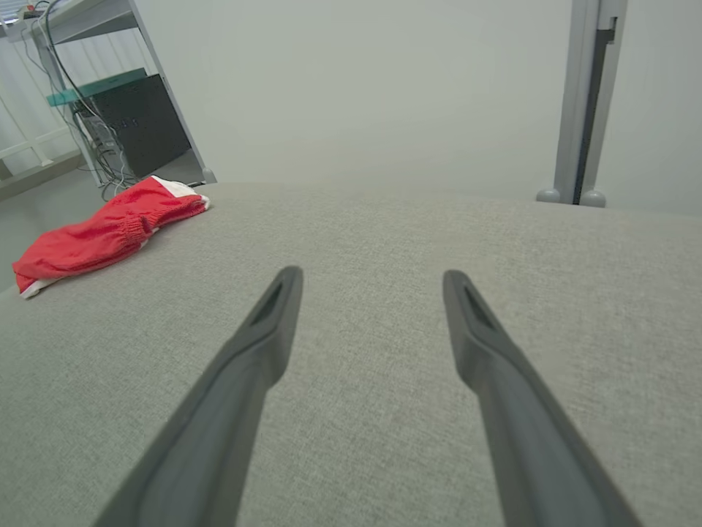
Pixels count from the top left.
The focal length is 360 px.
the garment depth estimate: 413 millimeters
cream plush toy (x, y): no cream plush toy visible
